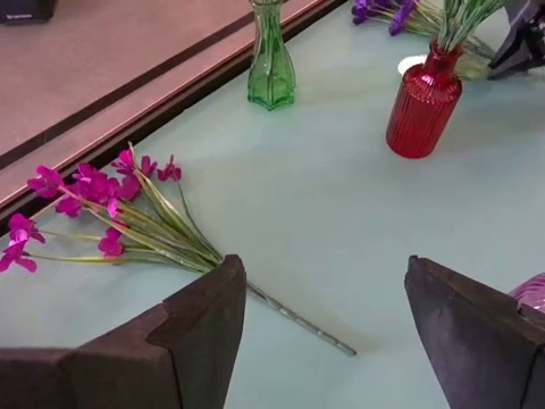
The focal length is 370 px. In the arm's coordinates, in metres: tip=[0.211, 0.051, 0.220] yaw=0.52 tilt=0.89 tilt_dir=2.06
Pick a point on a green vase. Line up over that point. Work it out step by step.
Green vase: pixel (271, 78)
Going straight down, the gripper lands at: (298, 373)
Error right in the image ~ -0.032 m
Error up in the image ~ 0.314 m
Image right, in the arm's axes = (cos(yaw), sin(yaw)) = (cos(0.52), sin(0.52)) = (0.868, 0.497)
Image up, in the arm's axes = (-sin(yaw), cos(yaw)) = (-0.497, 0.868)
Move = error right * image right + error up * image up = -0.032 * (0.868, 0.497) + 0.314 * (-0.497, 0.868) = (-0.184, 0.257) m
New position = tip + move = (0.211, 0.051) + (-0.184, 0.257) = (0.027, 0.308) m
Distance to move = sqrt((-0.184)**2 + 0.257**2) = 0.316 m
Already lined up (within 0.02 m)? 0.316 >= 0.02, so no
